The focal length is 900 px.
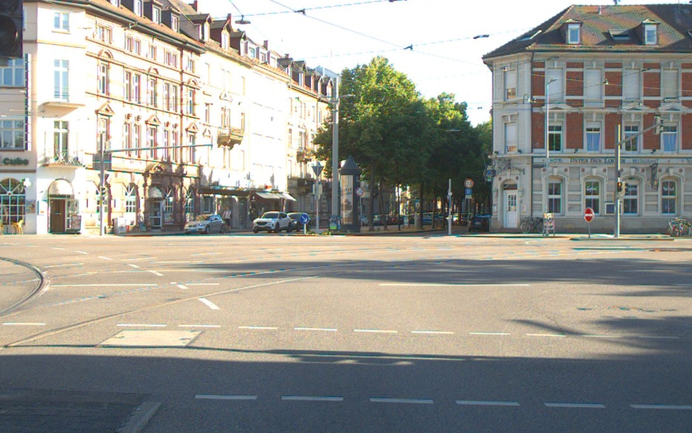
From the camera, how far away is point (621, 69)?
2281 inches

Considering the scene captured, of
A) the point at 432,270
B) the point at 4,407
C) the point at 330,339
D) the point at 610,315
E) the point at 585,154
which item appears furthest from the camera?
the point at 585,154

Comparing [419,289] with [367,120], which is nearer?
[419,289]

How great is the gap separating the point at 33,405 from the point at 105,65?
57995 mm

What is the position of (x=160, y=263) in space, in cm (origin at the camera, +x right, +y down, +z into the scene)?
(-455, 111, 2205)

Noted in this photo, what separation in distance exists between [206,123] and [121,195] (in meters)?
15.8

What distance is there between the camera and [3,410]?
20.7 feet

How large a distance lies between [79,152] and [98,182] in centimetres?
278

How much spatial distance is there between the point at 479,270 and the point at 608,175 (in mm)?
40592

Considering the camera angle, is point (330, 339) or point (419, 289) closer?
point (330, 339)

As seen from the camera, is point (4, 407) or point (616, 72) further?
point (616, 72)

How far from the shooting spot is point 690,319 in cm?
1249

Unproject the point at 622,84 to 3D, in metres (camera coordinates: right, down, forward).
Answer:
(17.85, -8.13, 57.93)

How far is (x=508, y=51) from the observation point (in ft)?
193

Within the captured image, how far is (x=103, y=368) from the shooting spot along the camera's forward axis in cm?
786

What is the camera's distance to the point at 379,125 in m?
66.2

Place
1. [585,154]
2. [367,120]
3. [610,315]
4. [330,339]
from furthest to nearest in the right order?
[367,120]
[585,154]
[610,315]
[330,339]

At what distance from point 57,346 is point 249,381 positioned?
99.4 inches

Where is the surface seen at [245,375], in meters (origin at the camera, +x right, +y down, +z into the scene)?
(-0.89, 1.33, 7.90)

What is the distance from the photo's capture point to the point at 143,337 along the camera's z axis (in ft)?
31.9

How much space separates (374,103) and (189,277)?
5115cm

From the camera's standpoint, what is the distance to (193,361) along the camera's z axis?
839cm

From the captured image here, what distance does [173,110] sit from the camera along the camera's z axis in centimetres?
7154
